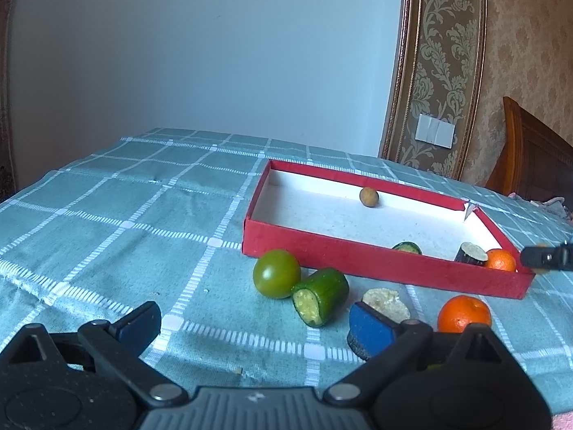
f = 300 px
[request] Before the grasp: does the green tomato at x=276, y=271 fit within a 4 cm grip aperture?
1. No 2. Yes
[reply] 2.
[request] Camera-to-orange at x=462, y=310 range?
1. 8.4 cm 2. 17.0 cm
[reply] 2.
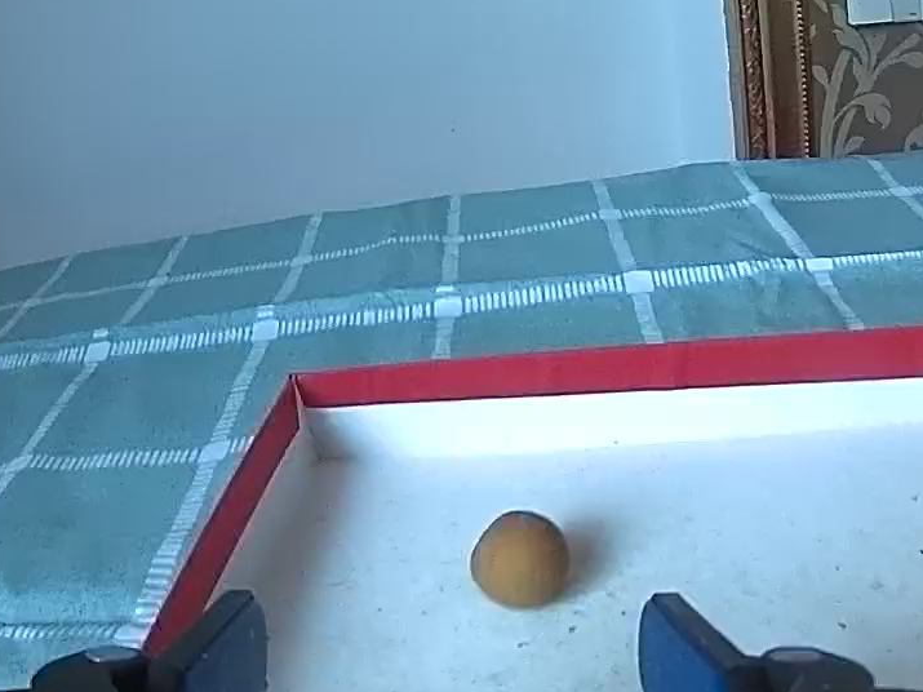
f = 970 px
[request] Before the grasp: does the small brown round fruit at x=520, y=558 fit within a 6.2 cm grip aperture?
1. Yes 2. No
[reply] 1.
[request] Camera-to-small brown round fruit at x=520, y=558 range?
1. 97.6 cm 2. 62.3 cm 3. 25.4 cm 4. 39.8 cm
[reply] 3.
